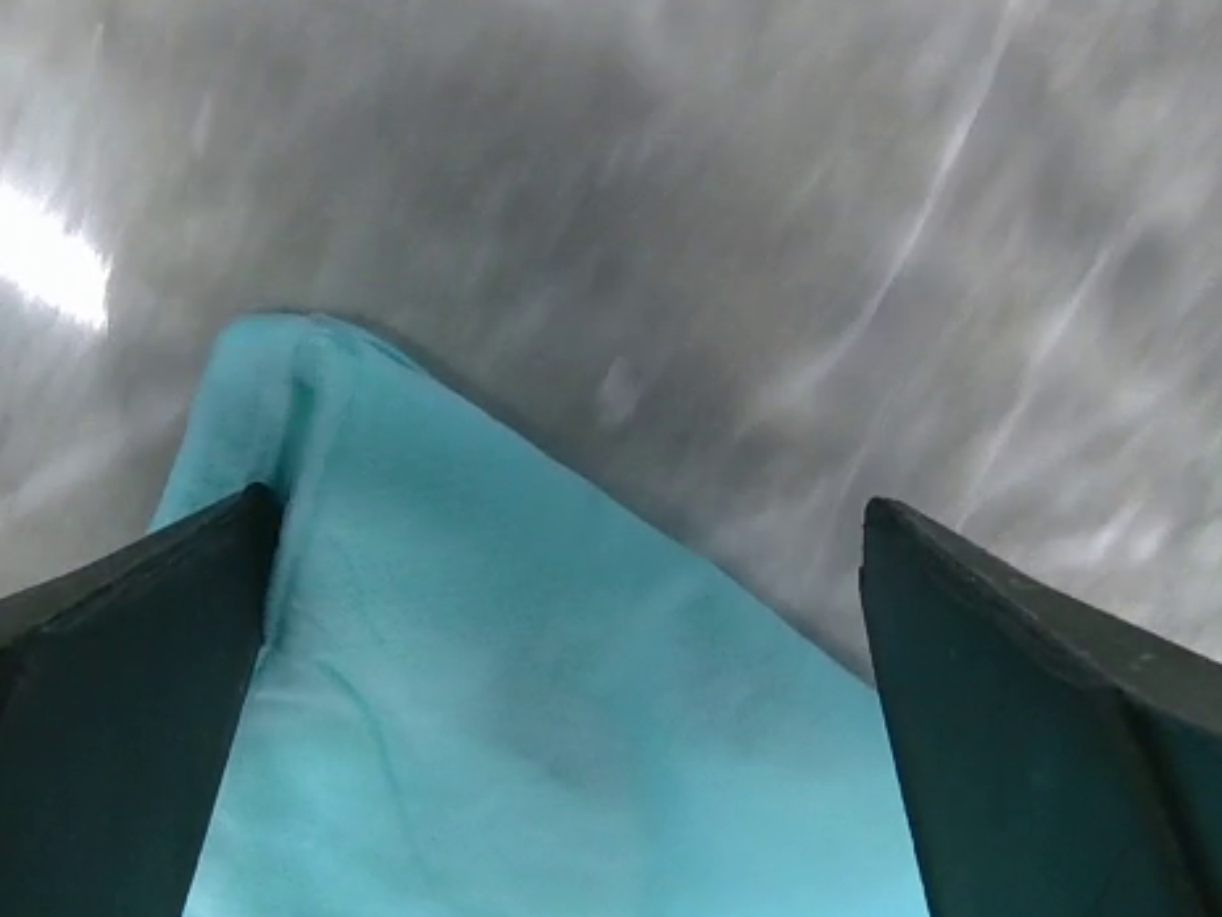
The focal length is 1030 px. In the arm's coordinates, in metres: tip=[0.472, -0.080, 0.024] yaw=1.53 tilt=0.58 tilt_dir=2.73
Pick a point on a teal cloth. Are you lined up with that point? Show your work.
Teal cloth: pixel (546, 781)
Spot straight below the gripper: (555, 497)
Gap right in the picture: about -0.002 m
Gap up in the picture: about -0.052 m
Picture right, in the arm's axes = (cos(yaw), sin(yaw)) = (cos(1.53), sin(1.53)) = (0.041, 0.999)
Picture up, in the arm's axes = (-sin(yaw), cos(yaw)) = (-0.999, 0.041)
Move = gap right * picture right + gap up * picture up = -0.002 * (0.041, 0.999) + (-0.052) * (-0.999, 0.041) = (0.052, -0.004) m
Goal = tip + move = (0.472, -0.080) + (0.052, -0.004) = (0.524, -0.084) m
Distance to move = sqrt(0.052^2 + (-0.004)^2) = 0.052 m
Lined up (within 0.02 m)? 0.052 >= 0.02, so no
